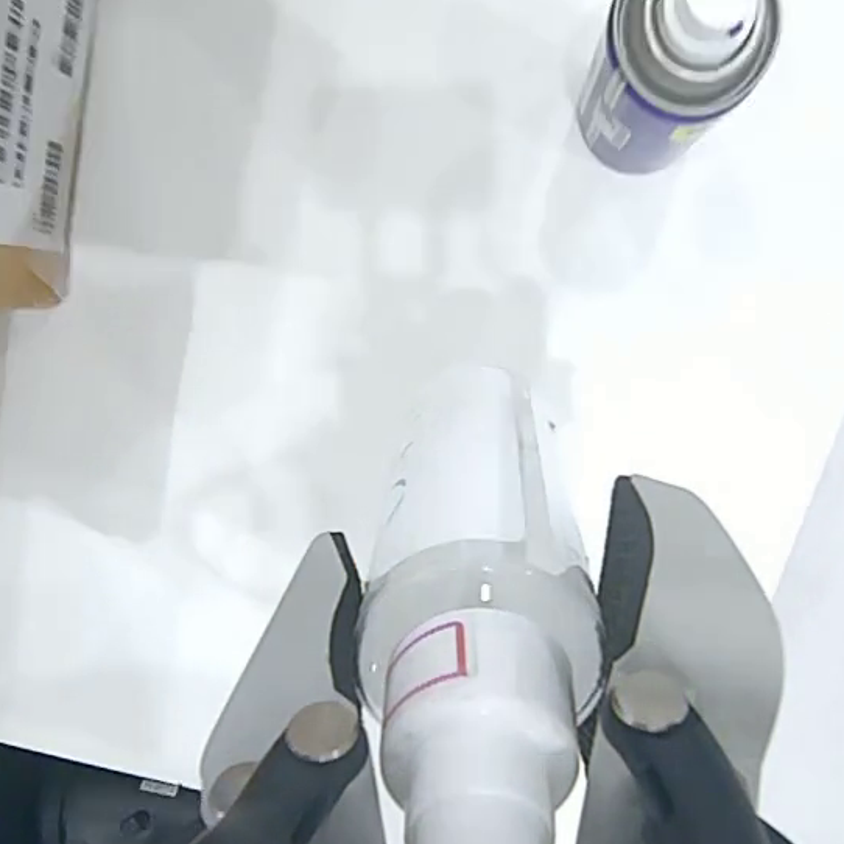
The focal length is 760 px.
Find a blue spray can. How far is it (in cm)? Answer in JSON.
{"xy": [682, 56], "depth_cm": 18.9}
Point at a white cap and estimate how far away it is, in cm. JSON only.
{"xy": [469, 637], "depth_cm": 9.5}
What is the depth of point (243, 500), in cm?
33.5
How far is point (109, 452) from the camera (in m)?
0.329
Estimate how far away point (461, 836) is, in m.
0.079
